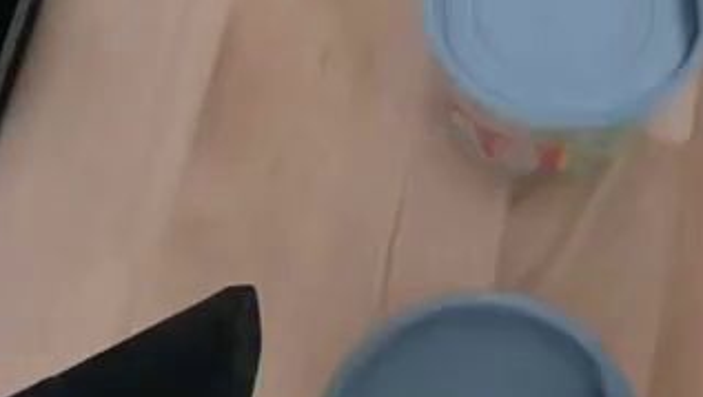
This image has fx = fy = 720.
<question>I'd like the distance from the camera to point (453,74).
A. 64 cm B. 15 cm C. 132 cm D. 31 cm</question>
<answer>B</answer>
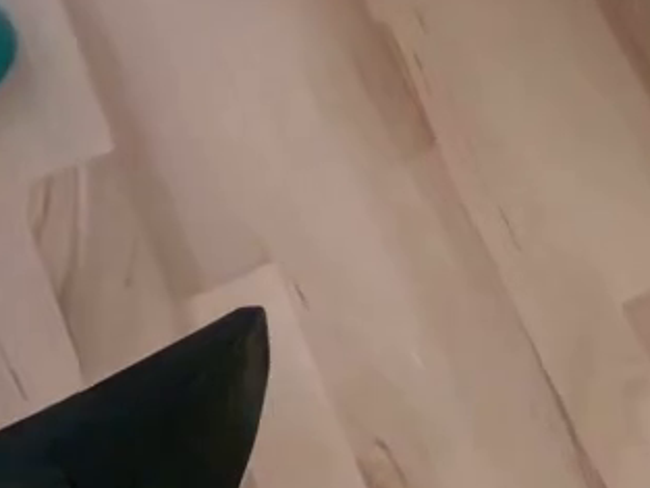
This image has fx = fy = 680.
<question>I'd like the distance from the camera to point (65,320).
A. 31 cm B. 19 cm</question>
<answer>A</answer>
